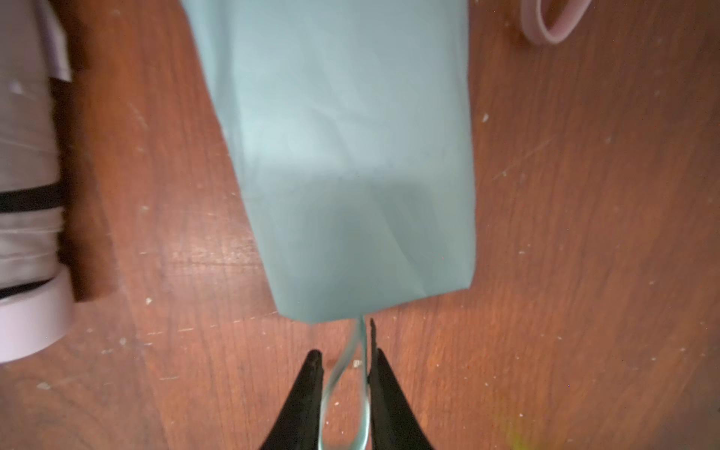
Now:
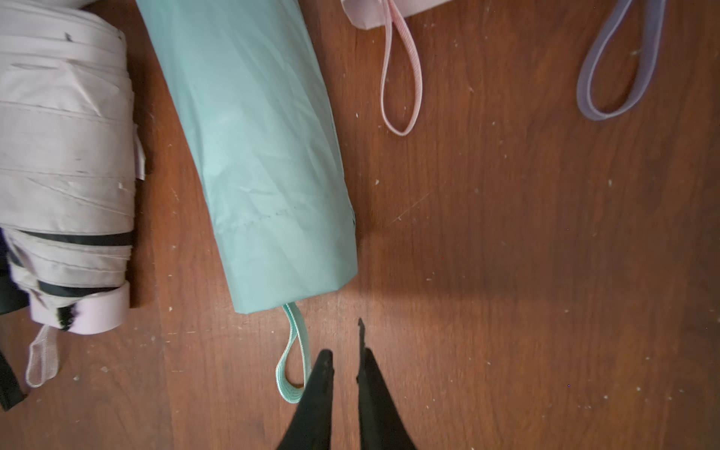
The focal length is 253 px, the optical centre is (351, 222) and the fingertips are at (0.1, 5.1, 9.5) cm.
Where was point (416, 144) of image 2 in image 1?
[552, 62]
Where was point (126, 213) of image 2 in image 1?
[40, 147]
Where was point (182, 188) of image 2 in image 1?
[151, 105]
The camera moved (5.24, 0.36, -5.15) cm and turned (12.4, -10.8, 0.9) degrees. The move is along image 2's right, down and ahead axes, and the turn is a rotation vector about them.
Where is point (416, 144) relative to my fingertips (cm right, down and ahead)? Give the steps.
Match in image 1: (552, 62)
Lens distortion: small
With the camera's turn undone = (552, 62) rotated by (-12.4, 10.8, -0.9) degrees = (610, 106)
Shift in x = 610 - 416 = 194 px
Pixels from centre = 610 - 351 = 259 px
Depth = (focal length × move right - pixels from centre × move ahead) / shift = (253 × 5.24 - 259 × (-5.15)) / 194 = (1325.72 - (-1333.85)) / 194 = 2659.57 / 194 = 13.7 cm
Right of the camera ≈ 3.5 cm
Down from the camera ≈ -4.0 cm
From the fingertips = (right, down, depth) - fingertips = (3.5, -4.0, 13.7) - (0.1, 5.1, 9.5) = (3.4, -9.1, 4.2) cm
Between the fingers? no
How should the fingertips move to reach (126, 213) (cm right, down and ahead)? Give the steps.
Match in image 1: (40, 147)
Lens distortion: small
With the camera's turn undone = (40, 147) rotated by (-12.4, 10.8, -0.9) degrees = (145, 215)
Shift in x = 145 - 126 = 19 px
Pixels from centre = 145 - 351 = -206 px
Depth = (focal length × move right - pixels from centre × move ahead) / shift = (253 × 5.24 - (-206) × (-5.15)) / 19 = (1325.72 - 1060.9) / 19 = 264.82 / 19 = 13.9 cm
Right of the camera = (x - centre x) × depth / focal length = (126 - 351) × 13.9 / 253 = -12.4 cm
Down from the camera = (y - centre y) × depth / focal length = (213 - 222) × 13.9 / 253 = -0.5 cm
From the fingertips = (right, down, depth) - fingertips = (-12.4, -0.5, 13.9) - (0.1, 5.1, 9.5) = (-12.5, -5.6, 4.4) cm
Between the fingers? no
